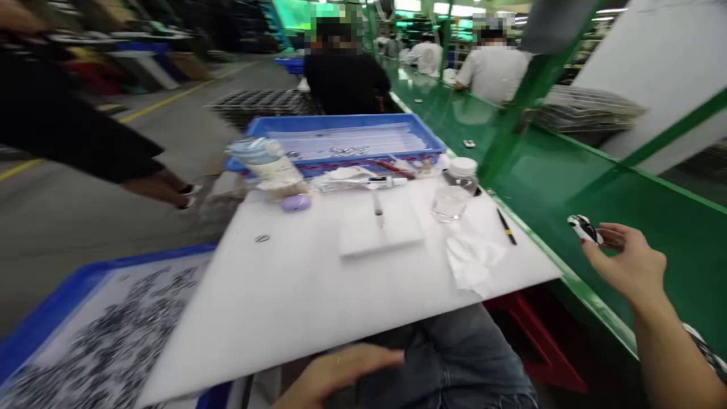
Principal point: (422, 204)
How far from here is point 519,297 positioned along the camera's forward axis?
545 mm

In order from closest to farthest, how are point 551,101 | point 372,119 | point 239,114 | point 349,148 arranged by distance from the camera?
1. point 349,148
2. point 372,119
3. point 551,101
4. point 239,114

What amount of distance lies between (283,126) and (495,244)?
85.0 centimetres

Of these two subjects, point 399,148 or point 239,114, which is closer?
point 399,148

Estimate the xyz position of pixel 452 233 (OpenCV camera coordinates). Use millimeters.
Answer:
(61, 78, 367)

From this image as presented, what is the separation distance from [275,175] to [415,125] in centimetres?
55.0

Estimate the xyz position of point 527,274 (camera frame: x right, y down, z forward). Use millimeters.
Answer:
(192, 170, 329)

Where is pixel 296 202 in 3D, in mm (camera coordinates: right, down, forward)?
(-285, -4, 408)

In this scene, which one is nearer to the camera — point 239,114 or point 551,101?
point 551,101

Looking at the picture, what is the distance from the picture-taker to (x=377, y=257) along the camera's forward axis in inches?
12.20

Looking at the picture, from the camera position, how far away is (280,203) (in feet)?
1.371

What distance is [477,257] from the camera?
331 mm

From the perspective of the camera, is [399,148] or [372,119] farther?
[372,119]

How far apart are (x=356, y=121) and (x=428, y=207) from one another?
59.7 cm

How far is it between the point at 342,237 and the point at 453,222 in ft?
0.730

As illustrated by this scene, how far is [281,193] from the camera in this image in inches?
15.37

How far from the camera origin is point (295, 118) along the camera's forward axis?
65.7 centimetres

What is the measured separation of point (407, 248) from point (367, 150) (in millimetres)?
479

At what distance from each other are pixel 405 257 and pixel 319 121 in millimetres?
740

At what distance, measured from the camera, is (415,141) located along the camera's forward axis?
68.9 centimetres

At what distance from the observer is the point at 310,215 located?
0.380m

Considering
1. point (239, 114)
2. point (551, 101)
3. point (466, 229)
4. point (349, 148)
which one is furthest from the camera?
point (239, 114)

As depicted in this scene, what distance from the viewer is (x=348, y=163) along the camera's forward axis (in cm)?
48.6
